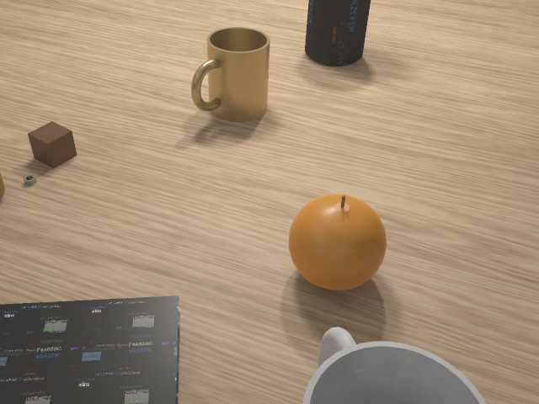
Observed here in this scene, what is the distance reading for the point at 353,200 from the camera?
42.4cm

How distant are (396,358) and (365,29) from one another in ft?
1.783

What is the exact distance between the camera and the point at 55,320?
15.26 inches

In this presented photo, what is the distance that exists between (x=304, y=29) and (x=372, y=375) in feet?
2.126

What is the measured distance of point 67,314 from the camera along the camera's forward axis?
0.392 meters

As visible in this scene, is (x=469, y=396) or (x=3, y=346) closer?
(x=469, y=396)

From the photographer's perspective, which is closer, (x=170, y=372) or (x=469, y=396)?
(x=469, y=396)

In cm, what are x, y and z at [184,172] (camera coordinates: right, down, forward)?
(-8.1, -2.8, 55.4)

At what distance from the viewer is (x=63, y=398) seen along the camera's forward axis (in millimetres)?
343

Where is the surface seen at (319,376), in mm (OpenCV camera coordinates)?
(22, 78, 257)

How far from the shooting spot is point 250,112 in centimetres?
62.6

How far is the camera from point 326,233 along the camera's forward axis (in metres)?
0.403

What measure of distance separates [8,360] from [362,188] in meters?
0.331

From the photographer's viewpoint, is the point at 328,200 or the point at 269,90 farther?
the point at 269,90

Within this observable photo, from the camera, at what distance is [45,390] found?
13.63 inches

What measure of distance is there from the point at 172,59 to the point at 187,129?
0.564ft

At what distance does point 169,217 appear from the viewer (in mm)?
502
